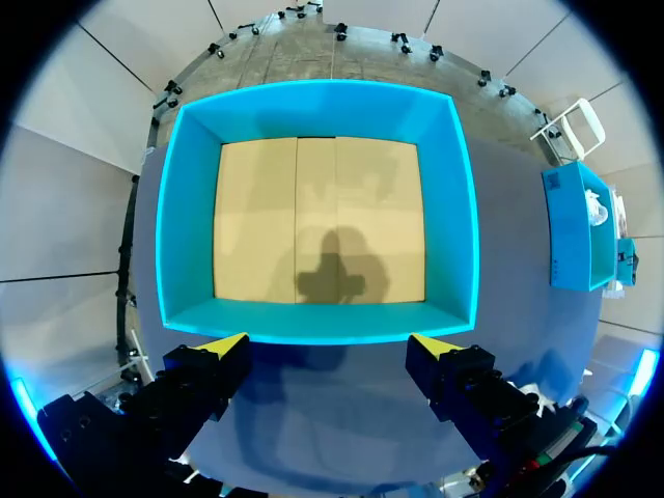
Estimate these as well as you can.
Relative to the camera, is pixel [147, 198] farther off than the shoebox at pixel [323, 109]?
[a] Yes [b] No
[a] Yes
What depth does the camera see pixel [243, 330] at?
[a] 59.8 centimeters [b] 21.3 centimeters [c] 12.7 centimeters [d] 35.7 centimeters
[b] 21.3 centimeters
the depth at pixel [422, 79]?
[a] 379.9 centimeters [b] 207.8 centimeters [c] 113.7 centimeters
[c] 113.7 centimeters
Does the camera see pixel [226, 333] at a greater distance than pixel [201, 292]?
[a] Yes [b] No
[b] No
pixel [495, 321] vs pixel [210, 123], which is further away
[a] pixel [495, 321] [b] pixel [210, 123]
[a] pixel [495, 321]
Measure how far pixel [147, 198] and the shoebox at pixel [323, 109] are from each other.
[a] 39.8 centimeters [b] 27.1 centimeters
[a] 39.8 centimeters
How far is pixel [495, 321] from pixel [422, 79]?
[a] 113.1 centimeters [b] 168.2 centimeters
[b] 168.2 centimeters
